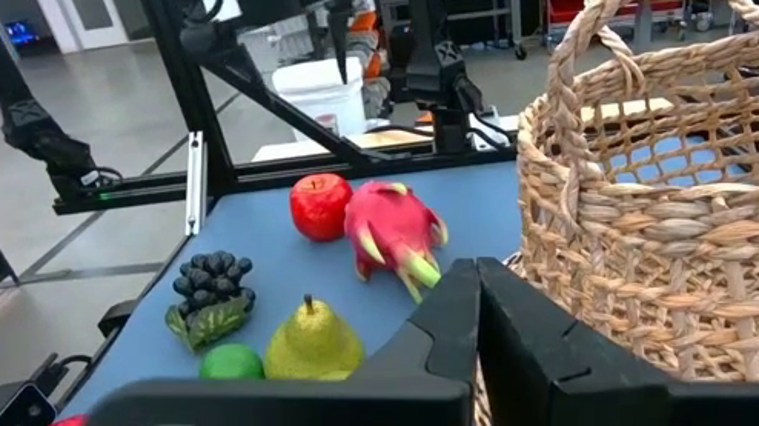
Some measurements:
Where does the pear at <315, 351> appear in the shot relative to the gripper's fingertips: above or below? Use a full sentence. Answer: In the shot, the pear at <315, 351> is below the gripper's fingertips.
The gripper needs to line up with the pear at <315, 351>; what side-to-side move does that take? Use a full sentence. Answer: To line the gripper up with the pear at <315, 351>, it needs to move 3.5in to the left.
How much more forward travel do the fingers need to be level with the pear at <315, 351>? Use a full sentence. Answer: The along-axis distance from the fingertips to the pear at <315, 351> works out to 7.7in.
